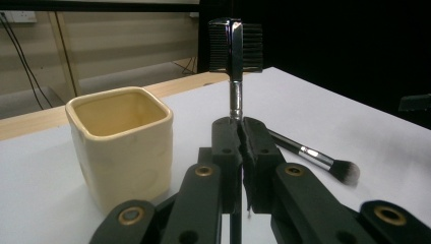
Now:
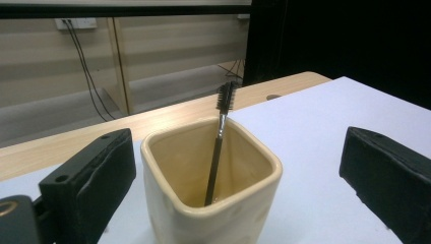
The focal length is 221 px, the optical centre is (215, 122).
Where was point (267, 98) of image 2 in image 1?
[204, 84]
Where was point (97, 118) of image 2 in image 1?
hidden
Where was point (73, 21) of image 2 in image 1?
[7, 15]
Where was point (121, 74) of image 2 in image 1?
[69, 72]
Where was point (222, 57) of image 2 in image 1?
[176, 54]
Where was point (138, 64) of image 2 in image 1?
[88, 62]
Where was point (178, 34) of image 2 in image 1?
[129, 31]
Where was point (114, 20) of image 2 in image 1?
[57, 15]
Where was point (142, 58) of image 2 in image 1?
[92, 55]
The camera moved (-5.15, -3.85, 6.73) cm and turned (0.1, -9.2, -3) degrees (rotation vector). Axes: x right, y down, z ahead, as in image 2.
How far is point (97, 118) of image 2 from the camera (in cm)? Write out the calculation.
Match in image 1: hidden, so can't triangulate
Estimated depth ≈ 142.4 cm
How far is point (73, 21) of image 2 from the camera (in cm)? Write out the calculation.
Match in image 1: (7, 15)
Lens distortion: small
Without the rotation = (7, 15) rotated by (-0.1, 9.2, 3) degrees = (71, 20)
Disparity in x = 71 - 73 = -2 px, too small to triangulate
Estimated depth ≈ 105.6 cm
